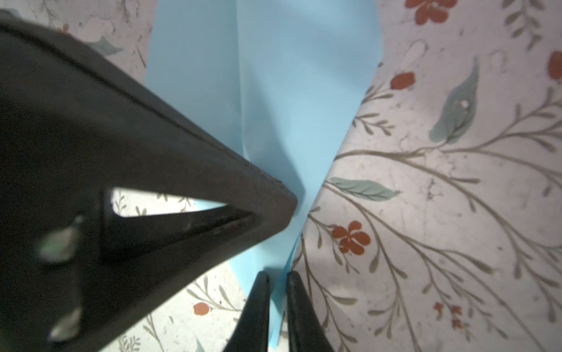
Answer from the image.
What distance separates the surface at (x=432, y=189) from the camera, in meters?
0.081m

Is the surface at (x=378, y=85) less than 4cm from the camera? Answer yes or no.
no

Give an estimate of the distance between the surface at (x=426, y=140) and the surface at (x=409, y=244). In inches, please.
1.6in

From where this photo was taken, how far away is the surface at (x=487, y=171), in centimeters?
7.6cm

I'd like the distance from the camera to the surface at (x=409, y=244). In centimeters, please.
8.4cm

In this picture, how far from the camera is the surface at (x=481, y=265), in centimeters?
7.8cm

